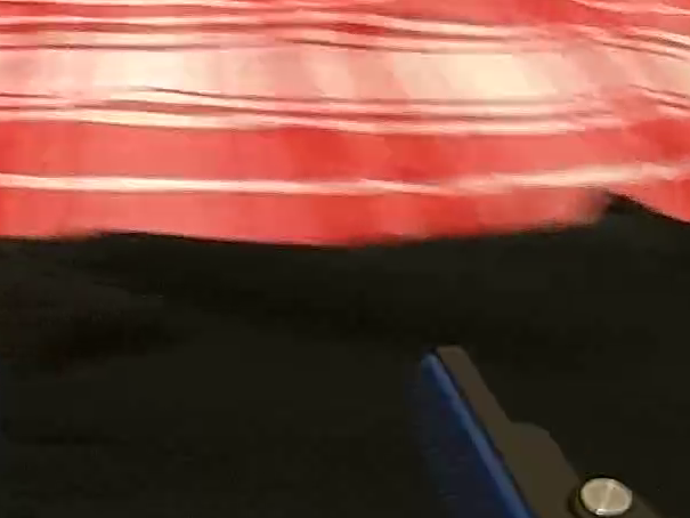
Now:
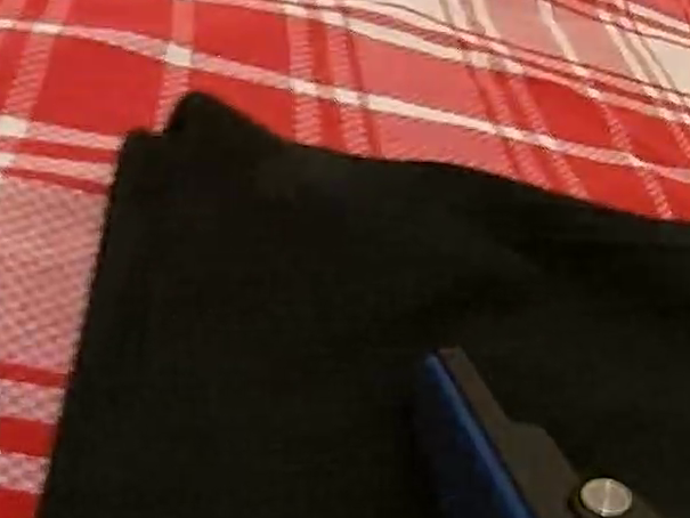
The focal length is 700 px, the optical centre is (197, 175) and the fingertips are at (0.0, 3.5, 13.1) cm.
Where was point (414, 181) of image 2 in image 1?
[80, 255]
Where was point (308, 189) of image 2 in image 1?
out of view
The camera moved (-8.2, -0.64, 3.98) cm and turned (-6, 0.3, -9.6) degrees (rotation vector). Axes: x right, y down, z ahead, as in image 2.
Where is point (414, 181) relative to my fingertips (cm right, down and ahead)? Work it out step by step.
Same point in image 1: (80, 255)
Lens distortion: small
Without the rotation = (80, 255) rotated by (6, -0.3, 9.6) degrees = (71, 161)
Shift in x = 71 - 414 = -343 px
Pixels from centre = 71 - 197 = -126 px
Depth = (focal length × move right - pixels from centre × move ahead) / shift = (700 × (-8.2) - (-126) × 3.98) / (-343) = (-5740 - (-501.48)) / (-343) = -5238.52 / (-343) = 15.3 cm
Right of the camera ≈ 4.9 cm
Down from the camera ≈ 0.1 cm
From the fingertips = (right, down, depth) - fingertips = (4.9, 0.1, 15.3) - (0.0, 3.5, 13.1) = (4.9, -3.4, 2.2) cm
Would closing now pinch that exact spot? no
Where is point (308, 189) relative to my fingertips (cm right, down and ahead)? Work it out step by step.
Same point in image 1: out of view, so can't triangulate
Depth ≈ 13.9 cm
Right of the camera = (x - centre x) × depth / focal length = (308 - 197) × 13.9 / 700 = 2.2 cm
Down from the camera = (y - centre y) × depth / focal length = (189 - 175) × 13.9 / 700 = 0.3 cm
From the fingertips = (right, down, depth) - fingertips = (2.2, 0.3, 13.9) - (0.0, 3.5, 13.1) = (2.2, -3.2, 0.8) cm
Would closing now pinch that exact spot? no
